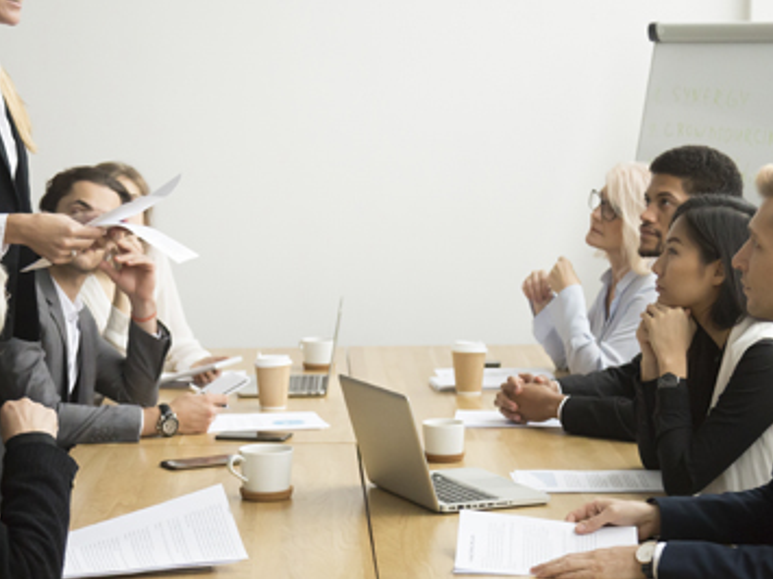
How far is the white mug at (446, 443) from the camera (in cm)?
244.3
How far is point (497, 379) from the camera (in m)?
3.328
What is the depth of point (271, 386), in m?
3.008
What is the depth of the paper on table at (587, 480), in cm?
229.7
